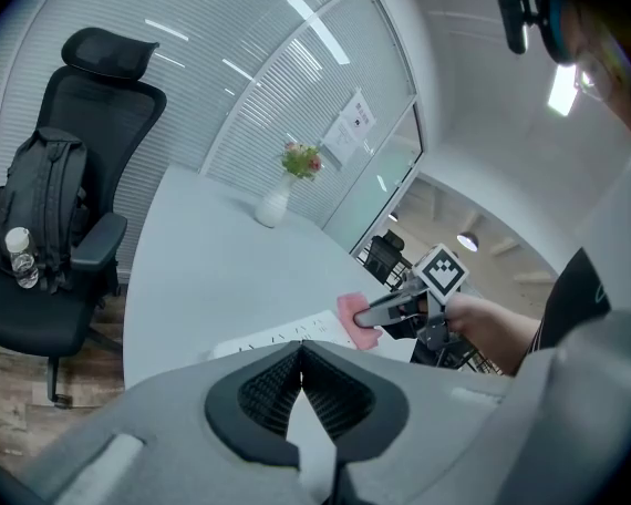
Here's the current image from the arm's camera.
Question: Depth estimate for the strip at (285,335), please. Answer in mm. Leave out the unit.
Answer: 188

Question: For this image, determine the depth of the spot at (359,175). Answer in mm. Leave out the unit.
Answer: 1460

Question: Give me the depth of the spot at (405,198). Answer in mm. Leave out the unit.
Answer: 3949

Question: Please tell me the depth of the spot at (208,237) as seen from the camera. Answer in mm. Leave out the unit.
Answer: 307

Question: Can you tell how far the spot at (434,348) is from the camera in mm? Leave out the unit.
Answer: 216

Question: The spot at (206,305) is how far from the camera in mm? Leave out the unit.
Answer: 181

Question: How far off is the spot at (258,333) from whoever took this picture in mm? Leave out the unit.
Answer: 166

